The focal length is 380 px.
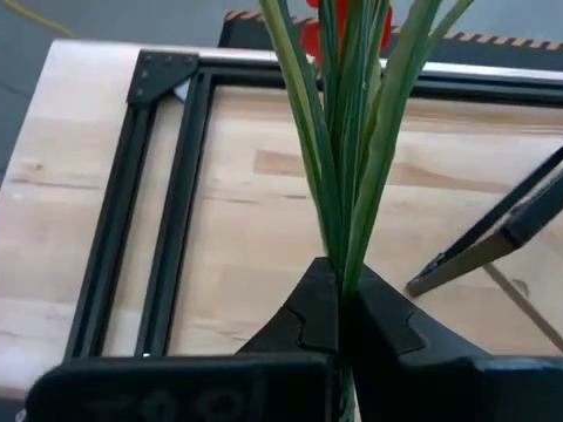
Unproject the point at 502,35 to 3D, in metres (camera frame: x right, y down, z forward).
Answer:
(0.852, -0.677, 1.397)

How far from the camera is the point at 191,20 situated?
4.951 feet

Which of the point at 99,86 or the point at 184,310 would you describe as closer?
the point at 184,310

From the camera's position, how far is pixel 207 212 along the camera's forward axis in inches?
13.91

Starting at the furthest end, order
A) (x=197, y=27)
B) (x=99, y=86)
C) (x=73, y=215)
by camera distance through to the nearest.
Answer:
1. (x=197, y=27)
2. (x=99, y=86)
3. (x=73, y=215)

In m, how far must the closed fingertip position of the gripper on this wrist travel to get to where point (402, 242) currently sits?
0.24

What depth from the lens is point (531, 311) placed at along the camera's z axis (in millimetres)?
167

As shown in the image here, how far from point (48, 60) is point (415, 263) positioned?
1.410ft

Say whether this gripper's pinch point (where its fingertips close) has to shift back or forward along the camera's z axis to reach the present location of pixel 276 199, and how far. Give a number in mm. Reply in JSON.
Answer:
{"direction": "forward", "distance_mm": 243}

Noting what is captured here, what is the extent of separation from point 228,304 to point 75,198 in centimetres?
17.4

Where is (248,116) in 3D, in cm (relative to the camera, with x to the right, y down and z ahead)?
(-3.2, -9.3, 37.9)

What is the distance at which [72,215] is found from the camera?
0.36 meters

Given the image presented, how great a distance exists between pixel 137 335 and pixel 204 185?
0.14 m

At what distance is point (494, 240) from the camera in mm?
157

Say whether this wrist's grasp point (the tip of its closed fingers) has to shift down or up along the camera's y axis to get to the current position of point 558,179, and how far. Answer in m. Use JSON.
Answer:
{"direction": "up", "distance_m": 0.033}

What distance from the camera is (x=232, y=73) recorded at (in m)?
0.38

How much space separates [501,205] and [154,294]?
31.3cm

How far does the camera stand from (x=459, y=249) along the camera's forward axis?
320 mm

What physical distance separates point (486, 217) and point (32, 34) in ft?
5.92

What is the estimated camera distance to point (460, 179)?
34.3 cm

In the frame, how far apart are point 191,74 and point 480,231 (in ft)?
1.01

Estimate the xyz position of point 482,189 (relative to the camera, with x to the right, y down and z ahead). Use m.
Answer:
(0.186, -0.020, 0.338)

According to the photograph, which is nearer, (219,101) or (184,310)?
(184,310)

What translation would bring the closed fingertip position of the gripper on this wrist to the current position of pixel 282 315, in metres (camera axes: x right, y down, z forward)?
(-0.018, 0.000, -0.037)

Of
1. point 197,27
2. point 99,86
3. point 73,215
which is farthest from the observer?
point 197,27

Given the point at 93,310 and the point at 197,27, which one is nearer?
the point at 93,310

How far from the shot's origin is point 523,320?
302mm
